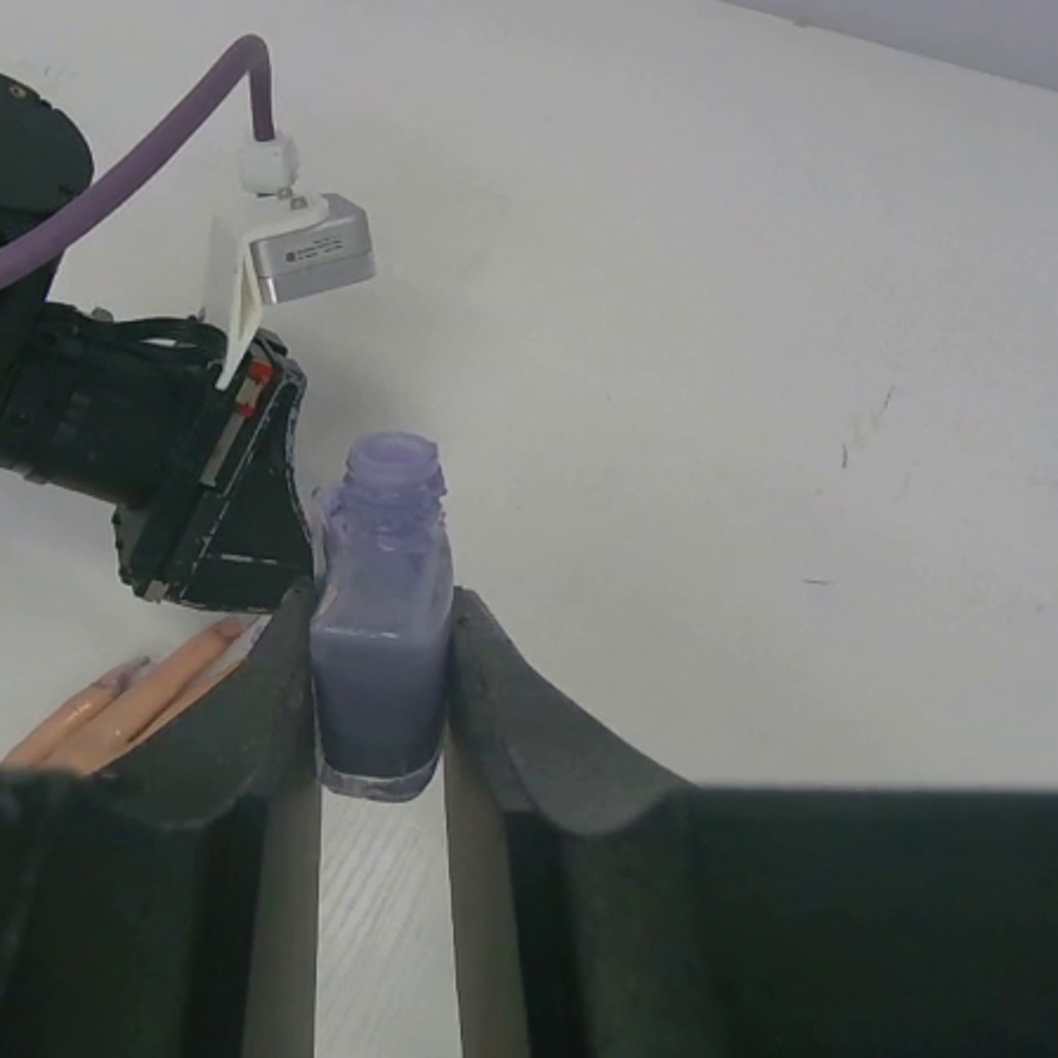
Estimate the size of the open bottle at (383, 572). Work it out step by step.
Actual span ≈ 5.1 cm
Edges: (369, 798), (393, 433)
Span in pixels = √((393 - 369)² + (798 - 433)²) = 366 px
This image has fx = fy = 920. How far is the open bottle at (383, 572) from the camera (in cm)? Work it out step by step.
Depth = focal length · actual span / span in pixels = 920 · 5.1 / 366 = 12.8 cm
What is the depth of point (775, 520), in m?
0.436
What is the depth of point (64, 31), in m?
0.632
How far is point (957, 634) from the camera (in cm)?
40.6
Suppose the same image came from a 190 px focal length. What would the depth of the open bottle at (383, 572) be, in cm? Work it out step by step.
Depth = focal length · actual span / span in pixels = 190 · 5.1 / 366 = 2.6 cm
